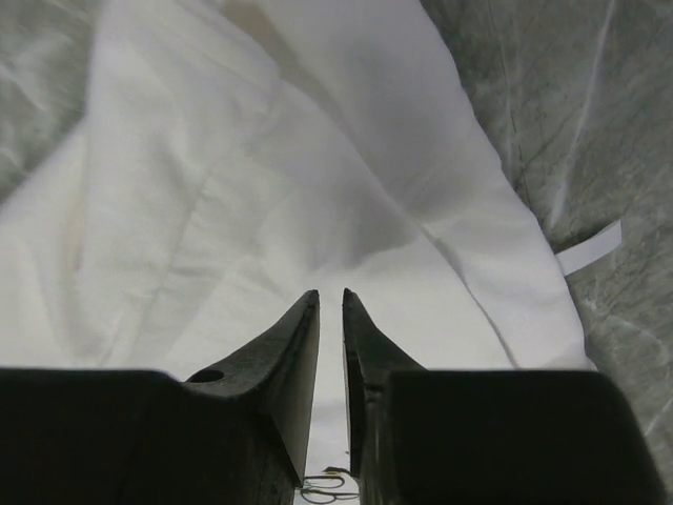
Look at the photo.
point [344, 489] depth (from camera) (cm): 27.7
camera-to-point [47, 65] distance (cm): 11.4
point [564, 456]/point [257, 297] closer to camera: point [564, 456]
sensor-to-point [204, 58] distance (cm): 11.4
